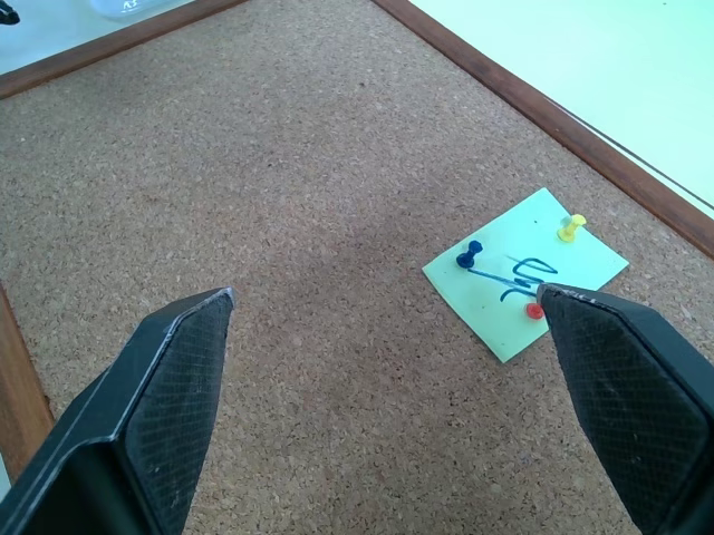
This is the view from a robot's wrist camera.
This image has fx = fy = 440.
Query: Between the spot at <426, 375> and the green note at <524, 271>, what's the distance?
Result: About 6.5 cm
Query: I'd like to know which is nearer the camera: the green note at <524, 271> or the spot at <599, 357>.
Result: The spot at <599, 357>
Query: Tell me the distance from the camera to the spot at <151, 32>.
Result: About 27.5 cm
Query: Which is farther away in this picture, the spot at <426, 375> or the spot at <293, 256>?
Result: The spot at <293, 256>
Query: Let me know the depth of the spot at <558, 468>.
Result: About 15.4 cm
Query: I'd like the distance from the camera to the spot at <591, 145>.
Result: About 22.7 cm
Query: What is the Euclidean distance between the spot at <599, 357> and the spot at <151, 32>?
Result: About 30.9 cm
